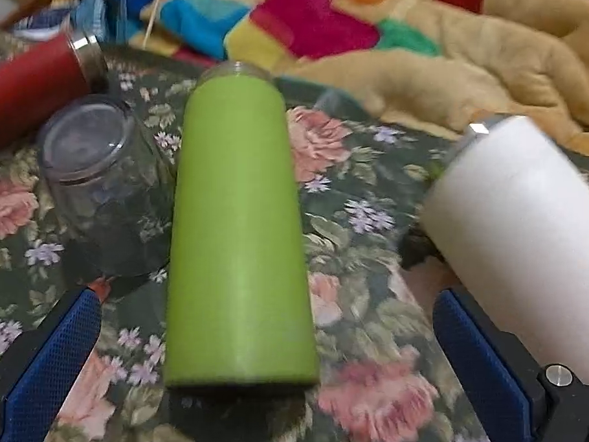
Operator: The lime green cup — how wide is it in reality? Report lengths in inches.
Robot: around 2 inches
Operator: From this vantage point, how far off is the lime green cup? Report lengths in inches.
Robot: around 6 inches
